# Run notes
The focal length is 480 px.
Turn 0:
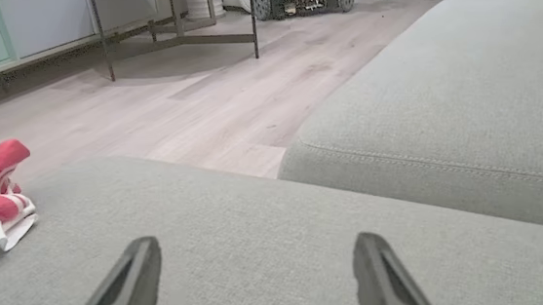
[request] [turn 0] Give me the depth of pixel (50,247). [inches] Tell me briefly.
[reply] That's 16.0 inches.
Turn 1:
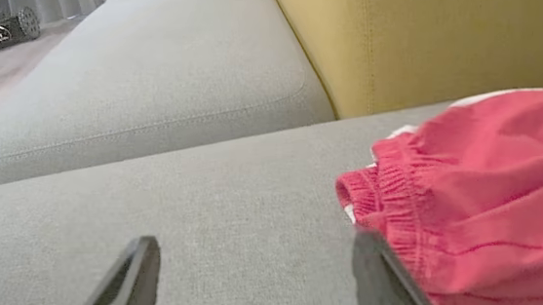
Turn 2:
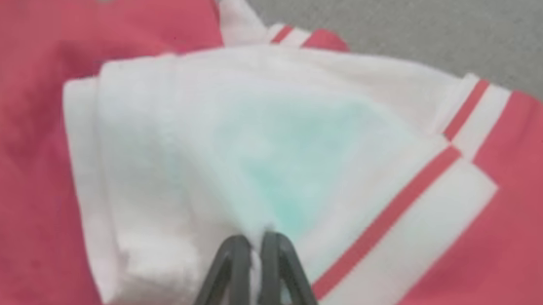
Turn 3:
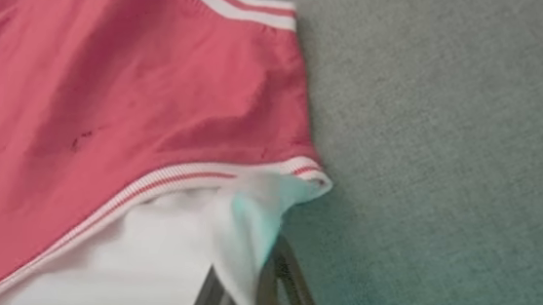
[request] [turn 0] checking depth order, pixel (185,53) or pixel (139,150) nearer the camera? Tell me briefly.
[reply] Pixel (139,150), I think.
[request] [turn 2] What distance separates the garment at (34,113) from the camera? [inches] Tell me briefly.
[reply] Close to 4.6 inches.
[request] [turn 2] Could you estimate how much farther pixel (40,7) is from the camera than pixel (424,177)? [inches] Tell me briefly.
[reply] That's about 1.4 inches.
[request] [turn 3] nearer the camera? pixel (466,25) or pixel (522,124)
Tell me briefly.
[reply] Pixel (522,124) is closer.
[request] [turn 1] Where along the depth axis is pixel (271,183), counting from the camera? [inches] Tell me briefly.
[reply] That's 14.7 inches.
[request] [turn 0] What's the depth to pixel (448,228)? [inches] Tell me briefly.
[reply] Depth: 15.3 inches.
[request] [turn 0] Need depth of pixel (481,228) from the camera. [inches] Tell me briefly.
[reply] Around 15.2 inches.
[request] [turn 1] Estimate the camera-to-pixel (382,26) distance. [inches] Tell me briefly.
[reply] I'd estimate 23.0 inches.
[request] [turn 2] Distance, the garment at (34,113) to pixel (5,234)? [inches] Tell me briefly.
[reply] That's roughly 1.3 inches.
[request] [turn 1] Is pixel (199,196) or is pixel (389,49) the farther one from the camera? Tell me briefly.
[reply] Pixel (389,49).
